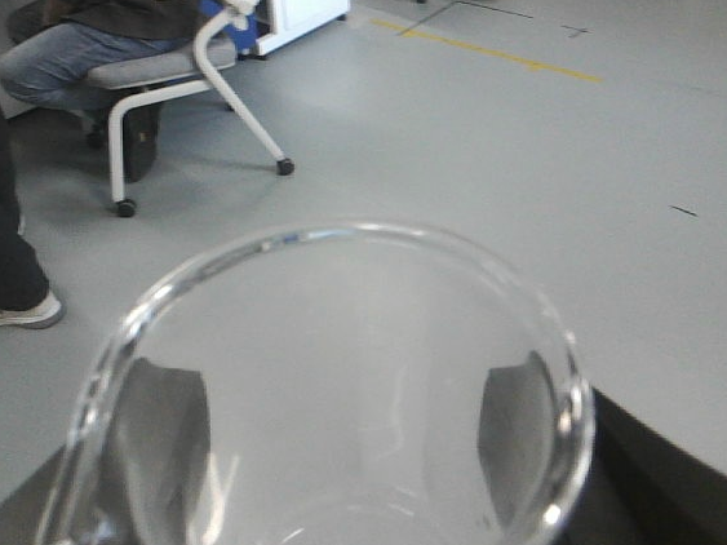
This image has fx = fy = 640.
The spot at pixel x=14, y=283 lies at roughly 1.40 m from the camera.
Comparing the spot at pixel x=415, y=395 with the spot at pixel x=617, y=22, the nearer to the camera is the spot at pixel x=415, y=395.
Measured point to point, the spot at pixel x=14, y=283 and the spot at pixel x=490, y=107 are 1.67 m apart.
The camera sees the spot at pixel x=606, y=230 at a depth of 1.80 m.
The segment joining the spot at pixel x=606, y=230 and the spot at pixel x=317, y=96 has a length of 1.19 m.
